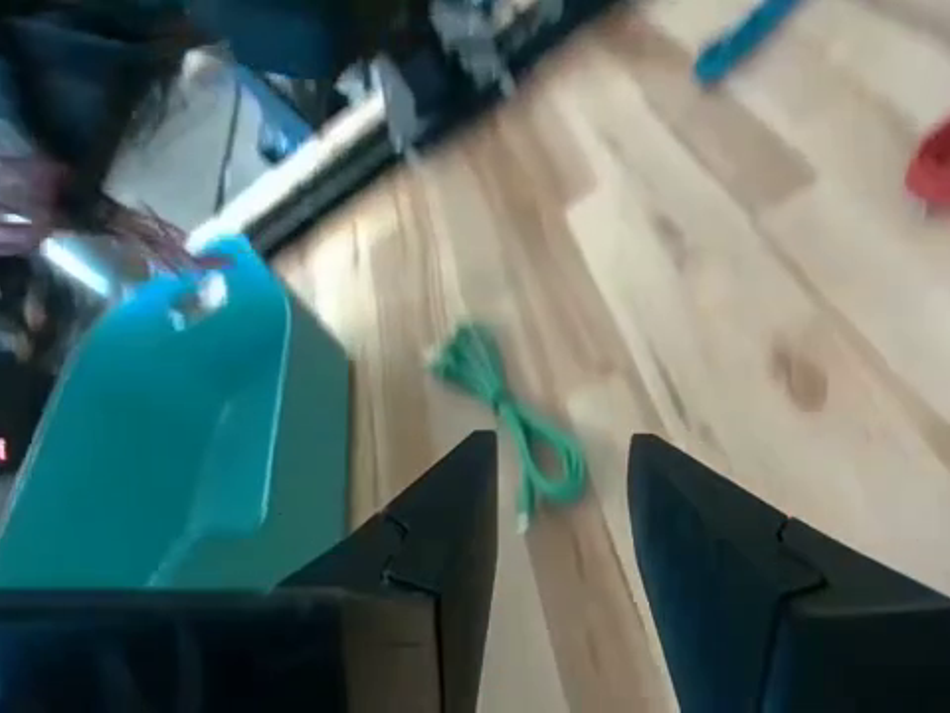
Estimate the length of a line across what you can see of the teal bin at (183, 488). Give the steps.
True size ≈ 21.1 cm
Opposite edges: (46, 412), (349, 412)
Apparent size = 349 − 46 = 303 px
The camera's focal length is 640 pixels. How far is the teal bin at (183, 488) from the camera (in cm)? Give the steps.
Distance = focal length × true size ÷ apparent size = 640 × 21.1 ÷ 303 = 44.6 cm
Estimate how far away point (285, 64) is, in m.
0.178
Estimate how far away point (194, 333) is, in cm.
49.7
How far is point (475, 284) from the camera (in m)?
0.460
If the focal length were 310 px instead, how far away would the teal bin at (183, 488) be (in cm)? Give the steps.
Distance = focal length × true size ÷ apparent size = 310 × 21.1 ÷ 303 = 21.6 cm
